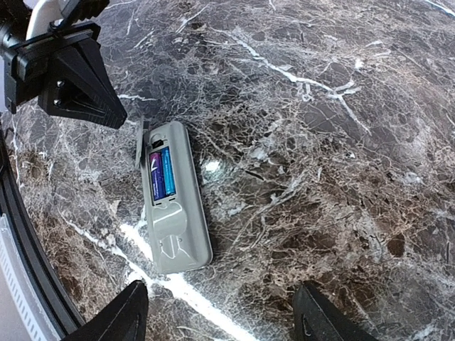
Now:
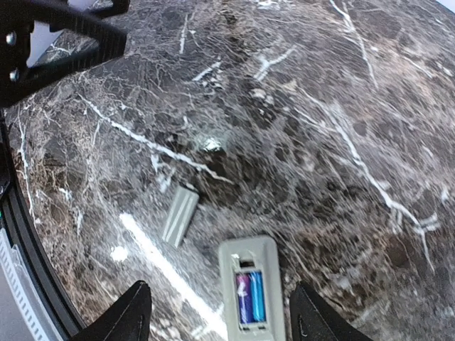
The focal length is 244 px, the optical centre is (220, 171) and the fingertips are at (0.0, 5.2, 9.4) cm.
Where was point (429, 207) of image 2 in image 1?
[341, 76]
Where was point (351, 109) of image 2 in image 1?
[250, 27]
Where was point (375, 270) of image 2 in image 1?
[292, 136]
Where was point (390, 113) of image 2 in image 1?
[288, 21]
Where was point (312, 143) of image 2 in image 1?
[217, 56]
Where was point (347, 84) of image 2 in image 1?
[247, 14]
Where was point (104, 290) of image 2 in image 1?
[62, 218]
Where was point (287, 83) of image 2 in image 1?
[199, 27]
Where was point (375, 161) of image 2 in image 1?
[273, 53]
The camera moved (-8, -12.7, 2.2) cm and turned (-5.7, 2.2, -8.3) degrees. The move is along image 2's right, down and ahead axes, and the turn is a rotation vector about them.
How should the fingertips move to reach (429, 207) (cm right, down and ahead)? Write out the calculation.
Match in image 1: (341, 76)
Lens distortion: too large to triangulate
Estimated depth ≈ 17.3 cm
Right of the camera ≈ 20.0 cm
Down from the camera ≈ 3.5 cm
From the fingertips = (right, down, depth) - fingertips = (20.0, 3.5, 17.3) - (0.0, 5.2, 9.4) = (20.0, -1.7, 7.9) cm
Would the fingertips close on that exact spot? no
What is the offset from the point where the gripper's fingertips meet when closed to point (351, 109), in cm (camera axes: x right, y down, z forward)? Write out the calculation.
Match in image 1: (250, 27)
Lens distortion: too large to triangulate
Estimated depth ≈ 21.8 cm
Right of the camera ≈ 13.3 cm
Down from the camera ≈ -6.3 cm
From the fingertips = (right, down, depth) - fingertips = (13.3, -6.3, 21.8) - (0.0, 5.2, 9.4) = (13.3, -11.5, 12.4) cm
Would the fingertips close on that exact spot? no
